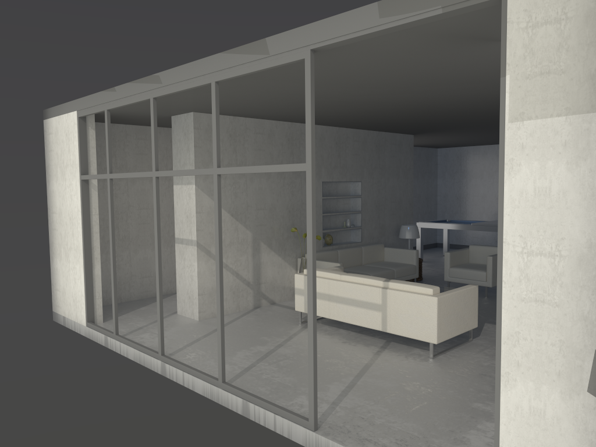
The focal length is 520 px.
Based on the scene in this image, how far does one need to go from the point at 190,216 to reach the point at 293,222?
5.35 feet

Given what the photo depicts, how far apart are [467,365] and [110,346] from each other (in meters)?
3.68

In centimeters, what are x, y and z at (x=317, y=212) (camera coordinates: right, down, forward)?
(29, -17, 764)

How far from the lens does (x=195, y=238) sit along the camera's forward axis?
620 centimetres

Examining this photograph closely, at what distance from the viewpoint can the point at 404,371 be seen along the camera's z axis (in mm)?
4486

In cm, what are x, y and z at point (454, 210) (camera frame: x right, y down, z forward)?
(387, -31, 1273)

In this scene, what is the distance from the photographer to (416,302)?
192 inches

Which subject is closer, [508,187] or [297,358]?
[508,187]

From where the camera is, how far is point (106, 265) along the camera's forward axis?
7112 millimetres

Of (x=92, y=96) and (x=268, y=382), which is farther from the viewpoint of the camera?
(x=92, y=96)

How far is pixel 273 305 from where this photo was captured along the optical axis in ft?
22.9

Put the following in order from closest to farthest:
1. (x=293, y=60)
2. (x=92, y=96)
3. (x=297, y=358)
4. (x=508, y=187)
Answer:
(x=508, y=187), (x=293, y=60), (x=297, y=358), (x=92, y=96)

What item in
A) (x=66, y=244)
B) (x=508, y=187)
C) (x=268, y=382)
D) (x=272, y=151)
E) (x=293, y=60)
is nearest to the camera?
(x=508, y=187)

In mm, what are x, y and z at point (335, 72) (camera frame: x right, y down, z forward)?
(292, -1176, 4020)

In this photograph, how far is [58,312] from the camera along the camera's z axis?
263 inches

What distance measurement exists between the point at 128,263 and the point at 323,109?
357 cm

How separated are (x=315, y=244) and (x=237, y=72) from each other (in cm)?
142

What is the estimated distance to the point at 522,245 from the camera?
2.35 m

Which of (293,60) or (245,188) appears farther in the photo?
(245,188)

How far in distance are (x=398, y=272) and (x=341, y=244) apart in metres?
0.97

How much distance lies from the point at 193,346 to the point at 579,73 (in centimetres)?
427

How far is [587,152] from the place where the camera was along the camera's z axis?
6.99 ft

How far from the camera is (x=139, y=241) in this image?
24.4 ft
